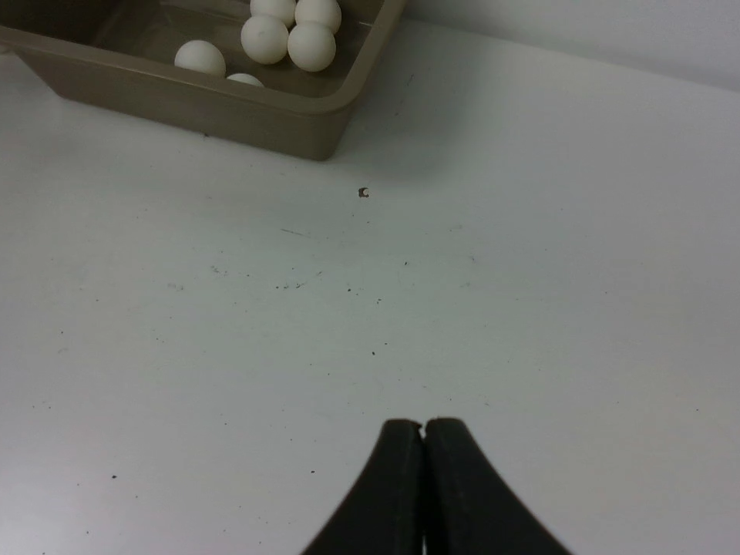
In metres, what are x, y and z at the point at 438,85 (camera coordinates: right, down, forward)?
(0.059, -0.166, 0.608)

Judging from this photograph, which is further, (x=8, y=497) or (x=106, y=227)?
(x=106, y=227)

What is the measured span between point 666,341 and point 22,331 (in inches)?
17.42

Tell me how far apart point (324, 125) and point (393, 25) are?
0.089 metres

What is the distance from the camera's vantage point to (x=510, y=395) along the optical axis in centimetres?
45.8

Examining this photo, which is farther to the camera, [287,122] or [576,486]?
[287,122]

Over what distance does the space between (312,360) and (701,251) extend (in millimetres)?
298

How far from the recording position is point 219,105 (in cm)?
51.2

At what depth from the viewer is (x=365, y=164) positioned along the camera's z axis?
22.20 inches

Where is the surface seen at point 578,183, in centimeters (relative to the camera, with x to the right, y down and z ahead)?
(16.5, -7.5, 54.9)

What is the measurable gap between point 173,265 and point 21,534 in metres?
0.197

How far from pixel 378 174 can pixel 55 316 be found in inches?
10.13

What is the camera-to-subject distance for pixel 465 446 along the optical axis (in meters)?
0.103

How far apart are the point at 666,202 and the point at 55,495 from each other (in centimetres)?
47.4

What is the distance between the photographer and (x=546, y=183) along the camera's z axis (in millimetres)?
550

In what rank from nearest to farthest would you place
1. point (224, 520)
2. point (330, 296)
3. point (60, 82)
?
point (224, 520), point (330, 296), point (60, 82)

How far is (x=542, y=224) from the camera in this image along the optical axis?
53.0cm

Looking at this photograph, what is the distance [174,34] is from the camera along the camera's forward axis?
25.31 inches

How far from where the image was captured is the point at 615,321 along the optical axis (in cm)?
48.5

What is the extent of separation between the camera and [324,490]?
429 mm

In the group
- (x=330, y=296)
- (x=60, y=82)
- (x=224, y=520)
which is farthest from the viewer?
(x=60, y=82)

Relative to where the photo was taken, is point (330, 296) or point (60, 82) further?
point (60, 82)

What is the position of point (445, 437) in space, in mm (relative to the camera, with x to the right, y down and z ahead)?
(12, 24, 105)
